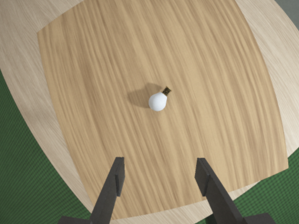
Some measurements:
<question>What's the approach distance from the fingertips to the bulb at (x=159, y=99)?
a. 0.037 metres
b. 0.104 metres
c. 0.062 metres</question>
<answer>b.</answer>
